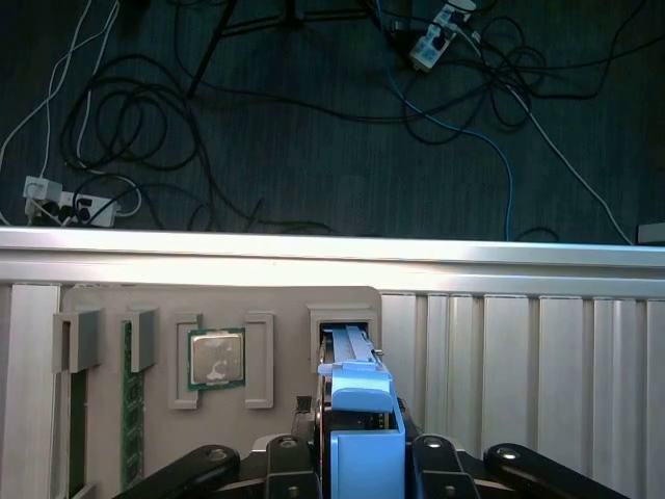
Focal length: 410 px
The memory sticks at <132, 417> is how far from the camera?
Depth: 24.5 centimetres.
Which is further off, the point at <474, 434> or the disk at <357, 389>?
Looks like the point at <474, 434>.
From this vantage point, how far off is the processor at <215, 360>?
Somewhere near 25.6 centimetres.
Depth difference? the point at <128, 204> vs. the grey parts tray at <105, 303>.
82.5 centimetres more distance.
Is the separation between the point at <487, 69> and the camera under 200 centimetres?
Yep.
